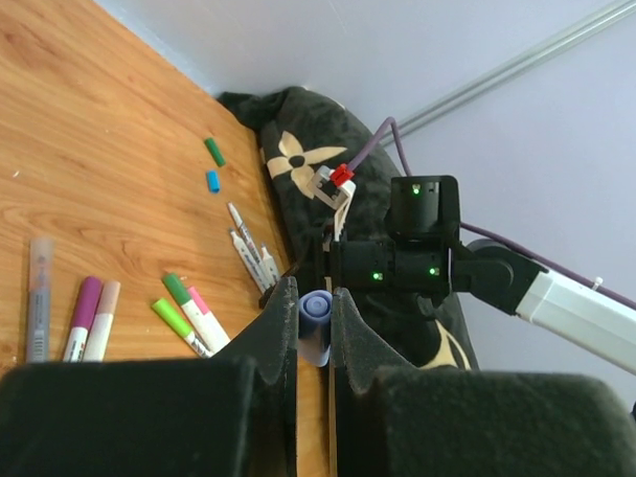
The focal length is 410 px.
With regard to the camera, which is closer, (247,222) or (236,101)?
(247,222)

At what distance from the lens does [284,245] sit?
2.189 ft

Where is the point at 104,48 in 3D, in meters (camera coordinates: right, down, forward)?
(-0.243, -0.215, 0.461)

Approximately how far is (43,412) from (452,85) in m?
1.00

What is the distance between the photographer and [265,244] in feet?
1.99

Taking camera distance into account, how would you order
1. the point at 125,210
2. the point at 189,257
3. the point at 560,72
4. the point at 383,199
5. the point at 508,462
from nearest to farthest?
the point at 508,462 → the point at 125,210 → the point at 189,257 → the point at 383,199 → the point at 560,72

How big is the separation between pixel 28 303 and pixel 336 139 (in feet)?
1.74

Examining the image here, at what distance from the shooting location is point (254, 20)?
61.1 centimetres

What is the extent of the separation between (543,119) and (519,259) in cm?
59.2

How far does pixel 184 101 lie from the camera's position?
0.58 m

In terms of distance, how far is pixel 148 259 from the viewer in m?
0.37

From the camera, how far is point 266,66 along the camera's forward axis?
69.6cm

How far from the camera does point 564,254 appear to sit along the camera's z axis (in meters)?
0.78

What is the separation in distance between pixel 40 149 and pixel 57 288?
119 millimetres

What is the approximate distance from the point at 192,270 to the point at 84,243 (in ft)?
0.41

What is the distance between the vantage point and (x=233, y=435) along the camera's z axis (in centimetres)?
3.2

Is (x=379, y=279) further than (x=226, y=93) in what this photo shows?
No

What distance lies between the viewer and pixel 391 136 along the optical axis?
0.98 m

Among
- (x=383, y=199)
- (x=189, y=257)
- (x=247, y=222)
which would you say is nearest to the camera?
(x=189, y=257)

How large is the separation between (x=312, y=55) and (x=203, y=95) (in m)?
0.20

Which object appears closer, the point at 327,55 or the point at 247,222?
the point at 247,222

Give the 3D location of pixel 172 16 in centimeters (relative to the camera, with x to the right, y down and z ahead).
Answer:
(-20.1, -30.7, 56.2)

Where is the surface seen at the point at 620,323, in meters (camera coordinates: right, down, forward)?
(0.288, 0.081, 0.383)
